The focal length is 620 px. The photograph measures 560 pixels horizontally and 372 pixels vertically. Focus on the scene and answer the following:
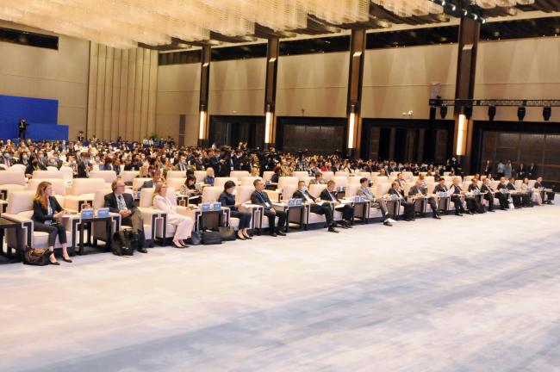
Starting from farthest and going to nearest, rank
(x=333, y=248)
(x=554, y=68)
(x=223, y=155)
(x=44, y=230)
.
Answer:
(x=554, y=68)
(x=223, y=155)
(x=333, y=248)
(x=44, y=230)

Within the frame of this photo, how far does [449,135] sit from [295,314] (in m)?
22.2

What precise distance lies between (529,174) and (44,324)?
23.1 metres

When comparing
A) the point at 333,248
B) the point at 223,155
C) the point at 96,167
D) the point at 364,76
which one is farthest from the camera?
the point at 364,76

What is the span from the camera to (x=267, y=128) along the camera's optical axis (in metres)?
33.6

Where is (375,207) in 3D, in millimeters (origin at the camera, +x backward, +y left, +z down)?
(-14125, -2164, 480)

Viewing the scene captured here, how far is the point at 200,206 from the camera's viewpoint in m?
10.4

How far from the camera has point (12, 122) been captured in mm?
33250

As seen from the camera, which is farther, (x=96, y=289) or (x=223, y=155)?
(x=223, y=155)

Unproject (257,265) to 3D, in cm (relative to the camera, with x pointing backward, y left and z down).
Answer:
(-861, 32, 110)

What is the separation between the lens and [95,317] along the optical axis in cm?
589

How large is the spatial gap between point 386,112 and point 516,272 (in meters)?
20.4

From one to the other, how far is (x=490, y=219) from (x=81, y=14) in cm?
1626

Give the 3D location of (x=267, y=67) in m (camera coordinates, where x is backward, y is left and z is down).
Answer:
(-33.72, 0.68, -6.43)

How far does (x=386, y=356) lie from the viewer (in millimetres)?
5203

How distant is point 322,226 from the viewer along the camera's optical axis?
498 inches

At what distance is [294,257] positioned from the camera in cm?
938

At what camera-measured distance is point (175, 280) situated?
24.7 feet

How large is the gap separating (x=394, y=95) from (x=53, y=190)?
68.7ft

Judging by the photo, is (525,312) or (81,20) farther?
(81,20)

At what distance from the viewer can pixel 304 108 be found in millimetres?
32219

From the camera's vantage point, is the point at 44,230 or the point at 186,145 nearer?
the point at 44,230

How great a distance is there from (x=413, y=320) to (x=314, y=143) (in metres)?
26.0
